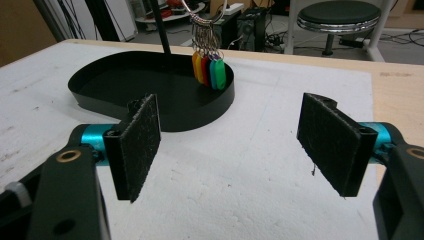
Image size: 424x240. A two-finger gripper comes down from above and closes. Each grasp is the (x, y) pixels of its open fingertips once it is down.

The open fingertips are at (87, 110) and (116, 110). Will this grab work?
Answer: No

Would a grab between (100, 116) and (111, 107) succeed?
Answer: Yes

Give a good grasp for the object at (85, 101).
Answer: [[83, 119], [110, 100]]

